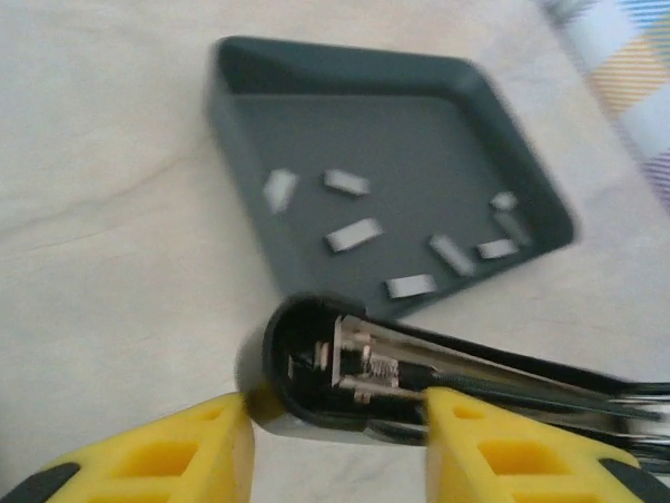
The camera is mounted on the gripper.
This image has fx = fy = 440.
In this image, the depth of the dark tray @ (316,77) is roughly 308 millimeters.
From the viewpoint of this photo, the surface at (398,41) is 425 millimeters away.
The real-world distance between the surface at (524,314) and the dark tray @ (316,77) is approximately 238 millimeters.
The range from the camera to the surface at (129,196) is 221 millimeters.
